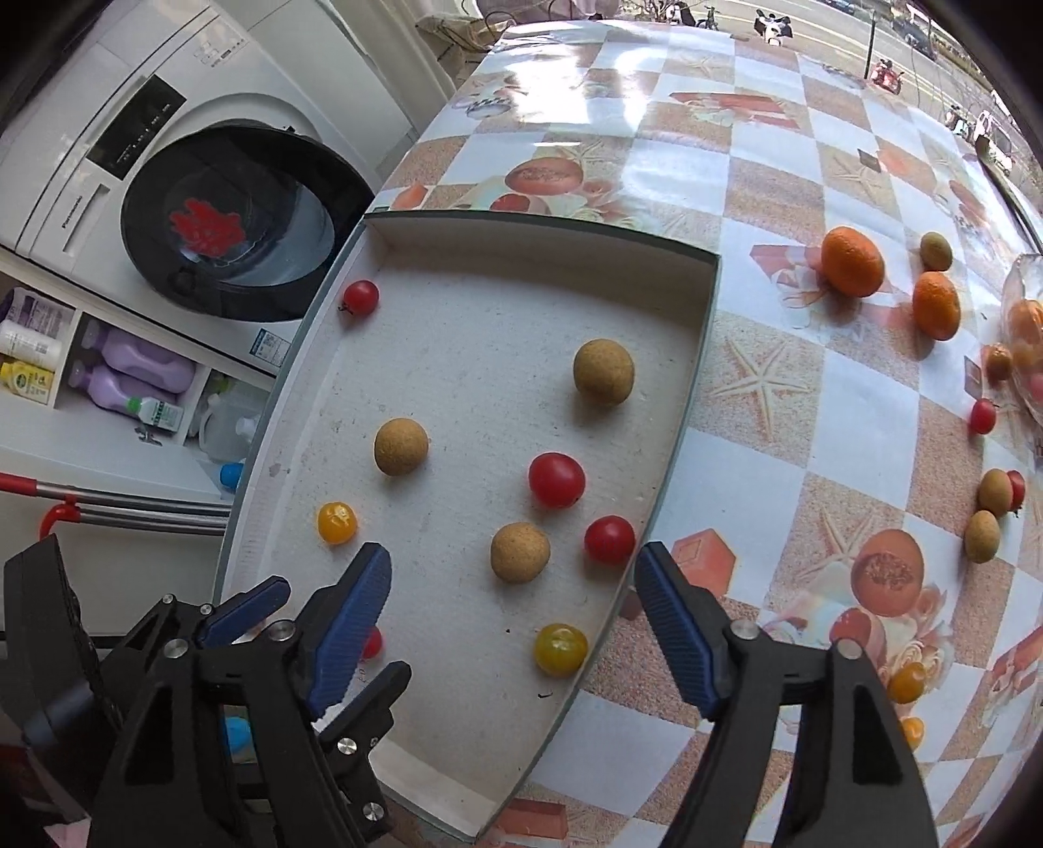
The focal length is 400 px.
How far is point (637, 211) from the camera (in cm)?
19.3
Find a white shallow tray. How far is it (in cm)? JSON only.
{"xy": [416, 750], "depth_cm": 16.6}
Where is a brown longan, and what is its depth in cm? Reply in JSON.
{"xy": [520, 552], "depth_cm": 15.3}
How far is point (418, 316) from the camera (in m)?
0.218
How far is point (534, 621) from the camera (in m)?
0.165
